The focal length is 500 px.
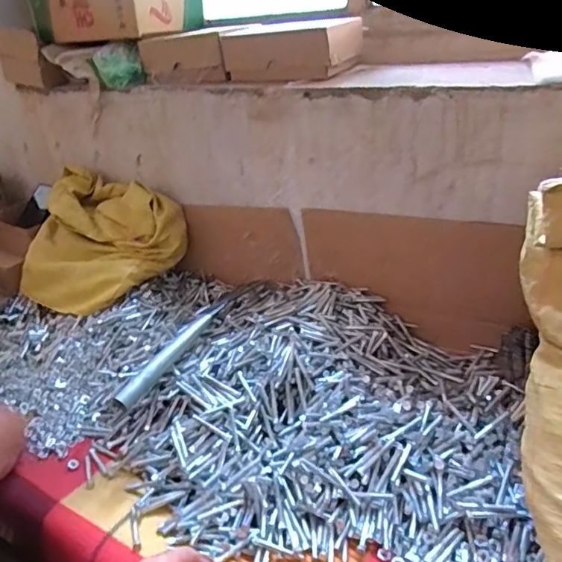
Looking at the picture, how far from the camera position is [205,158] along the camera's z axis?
81.7 centimetres

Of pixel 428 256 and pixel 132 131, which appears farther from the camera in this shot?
pixel 132 131

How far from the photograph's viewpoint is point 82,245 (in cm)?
94.1

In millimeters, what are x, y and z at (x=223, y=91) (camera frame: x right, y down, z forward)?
(-86, -283, 749)

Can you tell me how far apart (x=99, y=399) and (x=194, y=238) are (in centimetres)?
33.5

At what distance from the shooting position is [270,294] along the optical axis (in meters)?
0.860

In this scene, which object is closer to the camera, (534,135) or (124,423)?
(534,135)

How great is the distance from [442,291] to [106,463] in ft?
1.732

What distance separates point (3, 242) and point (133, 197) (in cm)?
44.8

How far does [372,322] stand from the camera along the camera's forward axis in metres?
0.744

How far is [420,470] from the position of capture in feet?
1.848

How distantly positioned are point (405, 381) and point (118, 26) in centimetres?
72.9

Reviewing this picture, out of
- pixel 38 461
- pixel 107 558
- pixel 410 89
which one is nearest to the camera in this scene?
pixel 107 558

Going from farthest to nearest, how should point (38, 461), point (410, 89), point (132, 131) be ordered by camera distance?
point (132, 131) > point (38, 461) > point (410, 89)

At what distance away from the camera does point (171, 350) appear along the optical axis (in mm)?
697

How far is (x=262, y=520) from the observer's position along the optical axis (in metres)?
0.563

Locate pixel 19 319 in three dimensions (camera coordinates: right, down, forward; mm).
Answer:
(-507, 74, 970)

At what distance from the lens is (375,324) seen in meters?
0.731

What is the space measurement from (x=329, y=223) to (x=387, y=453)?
34.7 centimetres

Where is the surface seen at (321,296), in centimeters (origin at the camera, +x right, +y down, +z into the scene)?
(6.2, 2.3, 76.7)

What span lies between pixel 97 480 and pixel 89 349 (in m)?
0.233

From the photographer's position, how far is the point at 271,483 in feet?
1.938

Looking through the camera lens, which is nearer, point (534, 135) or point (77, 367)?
point (534, 135)
